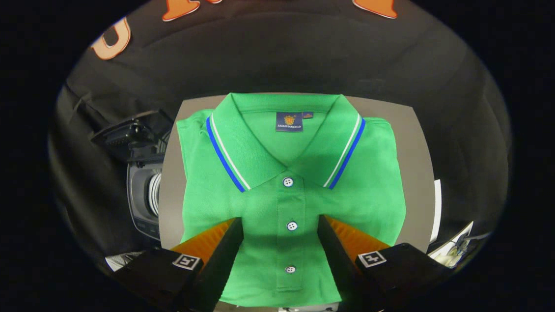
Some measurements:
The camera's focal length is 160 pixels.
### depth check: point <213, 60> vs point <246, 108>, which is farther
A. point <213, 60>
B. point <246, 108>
A.

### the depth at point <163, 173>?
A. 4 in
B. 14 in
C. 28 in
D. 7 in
D.

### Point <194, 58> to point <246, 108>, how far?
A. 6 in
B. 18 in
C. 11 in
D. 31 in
B.

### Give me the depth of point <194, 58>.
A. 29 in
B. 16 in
B.

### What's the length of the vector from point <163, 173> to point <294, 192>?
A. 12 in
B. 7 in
B.

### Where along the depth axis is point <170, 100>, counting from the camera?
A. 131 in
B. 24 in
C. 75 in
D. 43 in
B.

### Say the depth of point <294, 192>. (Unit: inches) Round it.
6 in

